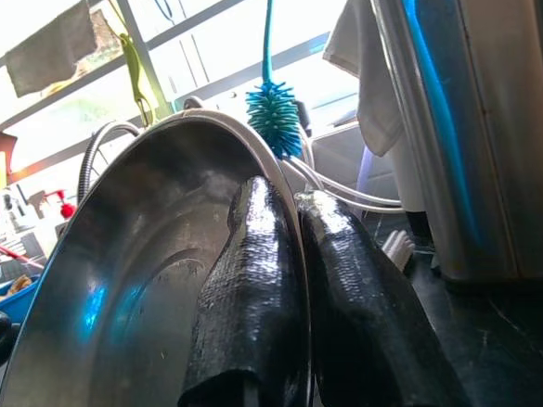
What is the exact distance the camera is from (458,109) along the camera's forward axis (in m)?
0.244

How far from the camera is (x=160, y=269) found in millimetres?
190

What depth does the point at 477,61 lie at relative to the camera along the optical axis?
22.9cm

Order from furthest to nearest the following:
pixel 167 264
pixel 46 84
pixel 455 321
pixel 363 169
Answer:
1. pixel 46 84
2. pixel 363 169
3. pixel 455 321
4. pixel 167 264

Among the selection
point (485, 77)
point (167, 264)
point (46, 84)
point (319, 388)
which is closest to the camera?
point (319, 388)

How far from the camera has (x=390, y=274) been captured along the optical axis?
6.4cm

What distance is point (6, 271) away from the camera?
0.823 meters

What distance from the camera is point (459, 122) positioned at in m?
0.246

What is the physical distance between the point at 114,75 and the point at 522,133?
728 millimetres

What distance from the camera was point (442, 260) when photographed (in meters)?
0.294

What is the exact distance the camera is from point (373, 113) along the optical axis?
319 millimetres

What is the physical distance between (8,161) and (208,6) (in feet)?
1.964

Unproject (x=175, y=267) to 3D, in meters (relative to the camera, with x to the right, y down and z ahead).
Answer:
(-0.046, 0.031, 0.182)

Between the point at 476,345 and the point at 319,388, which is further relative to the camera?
the point at 476,345

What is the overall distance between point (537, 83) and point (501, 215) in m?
0.081

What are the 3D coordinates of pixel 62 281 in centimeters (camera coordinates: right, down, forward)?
(-11.3, 4.2, 20.2)

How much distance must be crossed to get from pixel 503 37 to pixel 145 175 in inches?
8.45

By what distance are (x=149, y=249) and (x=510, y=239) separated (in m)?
0.225

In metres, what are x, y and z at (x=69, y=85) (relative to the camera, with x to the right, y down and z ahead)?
(-0.433, -0.253, 0.804)

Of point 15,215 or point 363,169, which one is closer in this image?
point 363,169

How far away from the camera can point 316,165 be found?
1.817ft

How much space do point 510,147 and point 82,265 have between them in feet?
0.852

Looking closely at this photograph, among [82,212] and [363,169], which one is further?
[363,169]
